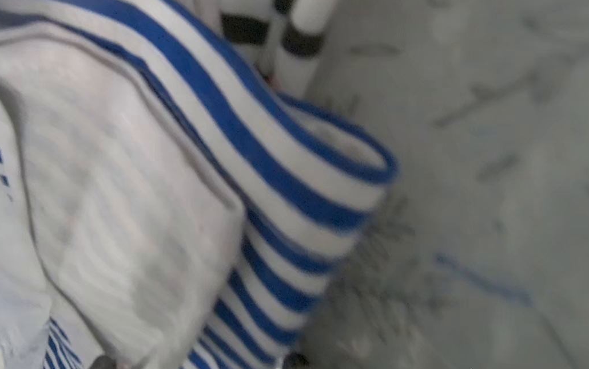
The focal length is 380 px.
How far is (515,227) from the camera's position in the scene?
0.234 ft

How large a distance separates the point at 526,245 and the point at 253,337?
0.167 ft

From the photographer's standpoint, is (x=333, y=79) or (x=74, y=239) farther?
(x=74, y=239)

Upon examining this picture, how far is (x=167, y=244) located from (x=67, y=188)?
37 mm

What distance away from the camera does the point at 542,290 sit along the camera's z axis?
2.82 inches

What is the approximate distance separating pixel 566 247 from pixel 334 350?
1.89 inches

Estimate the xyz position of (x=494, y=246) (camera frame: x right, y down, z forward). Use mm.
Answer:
(31, 9, 73)

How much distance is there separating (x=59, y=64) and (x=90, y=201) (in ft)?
0.11

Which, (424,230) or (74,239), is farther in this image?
(74,239)

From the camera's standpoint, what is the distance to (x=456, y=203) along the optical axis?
0.07 meters

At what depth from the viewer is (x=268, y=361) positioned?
0.285ft

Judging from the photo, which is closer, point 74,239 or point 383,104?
point 383,104

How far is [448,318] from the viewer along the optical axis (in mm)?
80

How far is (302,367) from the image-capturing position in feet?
0.30

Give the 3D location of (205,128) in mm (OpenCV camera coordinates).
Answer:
(-17, -10, 70)

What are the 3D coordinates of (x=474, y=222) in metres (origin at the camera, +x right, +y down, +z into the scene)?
(0.028, 0.005, 0.074)

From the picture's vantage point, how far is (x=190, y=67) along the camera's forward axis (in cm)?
6.8

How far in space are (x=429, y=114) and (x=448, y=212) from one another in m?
0.02

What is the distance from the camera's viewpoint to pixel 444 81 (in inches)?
2.78

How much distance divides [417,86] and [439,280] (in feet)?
0.11

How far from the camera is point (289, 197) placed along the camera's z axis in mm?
68
